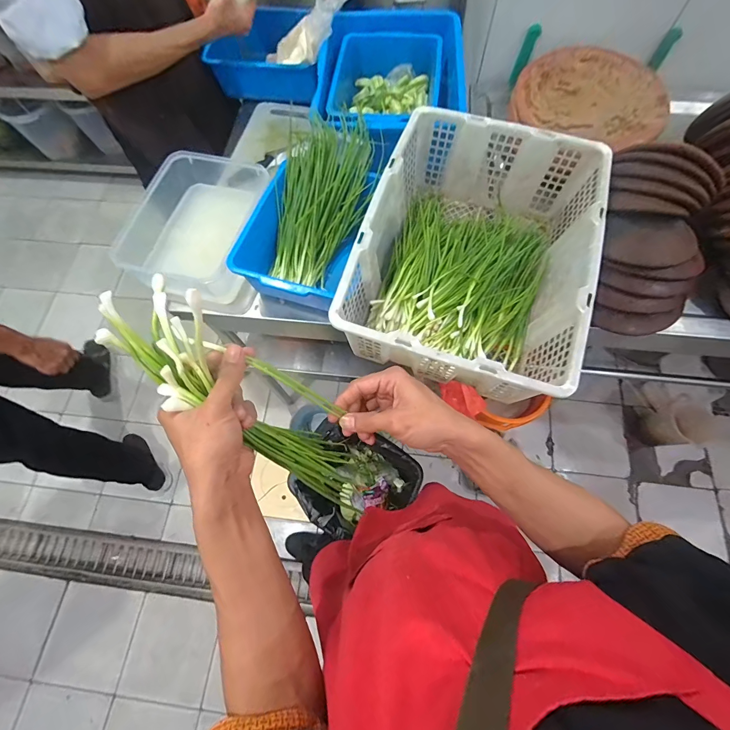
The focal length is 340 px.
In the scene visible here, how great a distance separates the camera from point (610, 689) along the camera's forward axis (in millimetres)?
178

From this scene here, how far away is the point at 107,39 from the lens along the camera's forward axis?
0.614m

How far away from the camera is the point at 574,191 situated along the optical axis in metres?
0.657

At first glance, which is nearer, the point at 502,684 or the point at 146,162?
the point at 502,684

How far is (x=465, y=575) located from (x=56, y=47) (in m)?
0.995

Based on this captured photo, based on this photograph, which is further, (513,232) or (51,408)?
(51,408)

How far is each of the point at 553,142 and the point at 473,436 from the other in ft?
1.927

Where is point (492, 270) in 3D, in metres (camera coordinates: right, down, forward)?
(0.221, -0.165, 0.599)

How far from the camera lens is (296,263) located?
2.232 feet

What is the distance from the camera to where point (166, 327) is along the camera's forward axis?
299 mm

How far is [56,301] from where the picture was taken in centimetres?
178.3

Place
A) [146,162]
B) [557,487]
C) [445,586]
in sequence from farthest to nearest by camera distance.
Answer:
[146,162]
[557,487]
[445,586]

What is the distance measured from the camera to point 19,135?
1.737m

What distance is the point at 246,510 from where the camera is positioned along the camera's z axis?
0.313m

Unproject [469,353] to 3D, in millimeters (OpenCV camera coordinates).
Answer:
(173, -19, 572)

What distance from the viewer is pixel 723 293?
65.4cm

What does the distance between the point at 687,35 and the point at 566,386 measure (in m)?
1.498

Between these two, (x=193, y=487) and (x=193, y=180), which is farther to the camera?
(x=193, y=180)

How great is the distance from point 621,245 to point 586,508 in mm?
458

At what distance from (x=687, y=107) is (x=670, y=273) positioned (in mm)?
690

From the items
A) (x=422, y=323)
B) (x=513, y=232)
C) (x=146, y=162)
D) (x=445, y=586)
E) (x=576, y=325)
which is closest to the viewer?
(x=445, y=586)

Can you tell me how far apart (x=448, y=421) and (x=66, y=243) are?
2.322 metres

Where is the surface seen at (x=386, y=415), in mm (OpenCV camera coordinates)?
(22, 50, 341)
